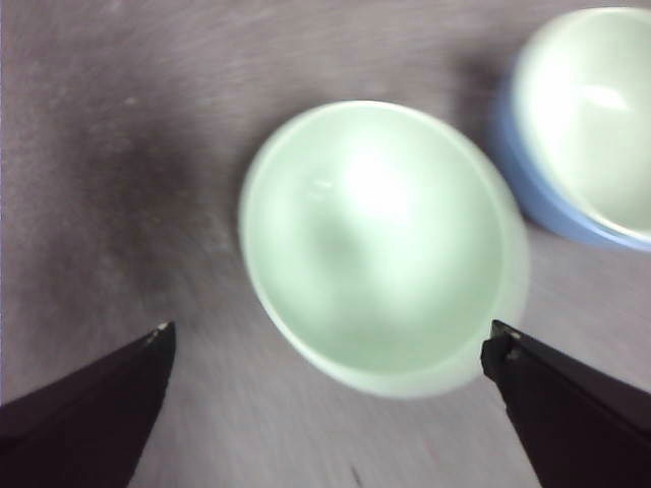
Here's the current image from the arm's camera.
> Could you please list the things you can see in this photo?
There is a pale green bowl, a blue cup or bowl with a pale inside, and two dark gripper fingers above a greyish-brown surface.
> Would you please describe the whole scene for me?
A pale green, empty-looking bowl sits near the centre on a greyish-brown surface, with a blue cup or bowl with a pale inside partly in view at the upper right. Two dark gripper fingers reach in from the lower left and lower right corners. The image is somewhat blurry, and light reflects off the bowl and the surface.
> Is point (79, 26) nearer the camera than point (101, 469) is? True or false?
false
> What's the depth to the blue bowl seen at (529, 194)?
11 in
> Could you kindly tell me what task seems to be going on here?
Possibly reaching for a bowl.
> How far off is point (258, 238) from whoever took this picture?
9 in
